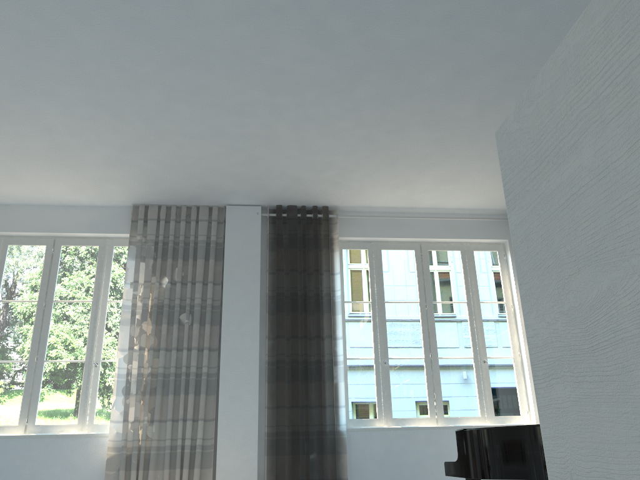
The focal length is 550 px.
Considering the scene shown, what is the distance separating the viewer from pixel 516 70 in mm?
3970

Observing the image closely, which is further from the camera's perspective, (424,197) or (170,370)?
(424,197)

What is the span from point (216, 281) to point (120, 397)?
1.43m

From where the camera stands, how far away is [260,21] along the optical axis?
3.46m

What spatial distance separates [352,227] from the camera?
6153 millimetres

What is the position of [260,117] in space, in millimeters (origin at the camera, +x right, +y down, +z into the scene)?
(-480, -1038, 4453)

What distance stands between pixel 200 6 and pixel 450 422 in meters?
4.44

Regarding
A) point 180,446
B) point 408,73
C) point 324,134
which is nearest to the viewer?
point 408,73

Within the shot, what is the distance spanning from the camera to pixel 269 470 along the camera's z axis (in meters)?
5.17

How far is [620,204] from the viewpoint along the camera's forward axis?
383mm

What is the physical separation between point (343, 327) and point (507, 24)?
3375 mm

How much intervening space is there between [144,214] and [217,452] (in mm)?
2545

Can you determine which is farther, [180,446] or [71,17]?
[180,446]

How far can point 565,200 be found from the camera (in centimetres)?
45

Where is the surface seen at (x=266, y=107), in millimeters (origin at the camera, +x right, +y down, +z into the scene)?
(-417, -1087, 4326)

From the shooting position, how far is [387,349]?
5812 mm

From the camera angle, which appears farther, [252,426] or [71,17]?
[252,426]

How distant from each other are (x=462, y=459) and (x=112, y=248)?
13.5 feet

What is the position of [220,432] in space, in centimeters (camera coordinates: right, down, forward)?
(-92, 173, 515)

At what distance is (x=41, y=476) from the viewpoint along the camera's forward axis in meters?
4.98

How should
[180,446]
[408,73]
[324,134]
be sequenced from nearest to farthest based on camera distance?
1. [408,73]
2. [324,134]
3. [180,446]

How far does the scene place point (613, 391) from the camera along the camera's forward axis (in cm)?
39

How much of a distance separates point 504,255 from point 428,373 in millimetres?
1665
